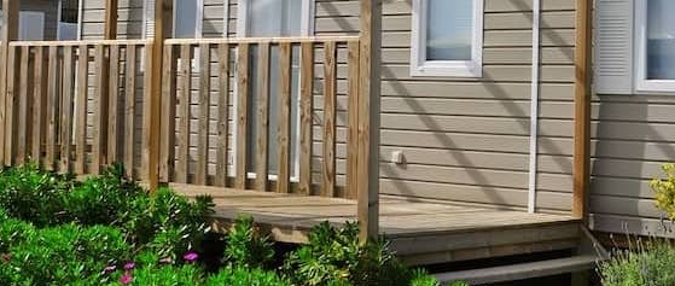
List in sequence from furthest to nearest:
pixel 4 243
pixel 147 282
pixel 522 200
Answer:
1. pixel 522 200
2. pixel 4 243
3. pixel 147 282

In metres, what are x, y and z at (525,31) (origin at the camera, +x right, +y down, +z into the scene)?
(1.28, -0.76, 7.00)

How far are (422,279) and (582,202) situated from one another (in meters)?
2.08

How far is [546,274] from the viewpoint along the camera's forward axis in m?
6.19

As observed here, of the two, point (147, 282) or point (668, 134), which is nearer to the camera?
point (147, 282)

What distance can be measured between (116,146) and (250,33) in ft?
6.88

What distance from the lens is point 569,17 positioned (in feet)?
22.4

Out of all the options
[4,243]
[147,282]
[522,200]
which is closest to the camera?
[147,282]

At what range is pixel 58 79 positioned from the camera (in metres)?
7.61

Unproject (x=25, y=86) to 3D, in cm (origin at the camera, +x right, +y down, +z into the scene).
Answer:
(-214, -40, 743)

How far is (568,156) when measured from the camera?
6.81 m

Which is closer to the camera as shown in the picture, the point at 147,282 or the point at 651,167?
the point at 147,282

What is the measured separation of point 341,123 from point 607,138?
222 cm

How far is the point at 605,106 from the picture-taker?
22.0 feet

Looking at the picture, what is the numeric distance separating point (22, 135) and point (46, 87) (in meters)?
0.38

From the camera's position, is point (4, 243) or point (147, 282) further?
point (4, 243)

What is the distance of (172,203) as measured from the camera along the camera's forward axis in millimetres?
5994

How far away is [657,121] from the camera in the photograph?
650cm

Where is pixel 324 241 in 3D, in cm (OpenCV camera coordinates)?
(-6, 50, 532)

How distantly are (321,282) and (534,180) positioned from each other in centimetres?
233

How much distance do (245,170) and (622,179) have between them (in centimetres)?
242

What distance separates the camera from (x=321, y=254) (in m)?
5.27

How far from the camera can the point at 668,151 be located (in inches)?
254
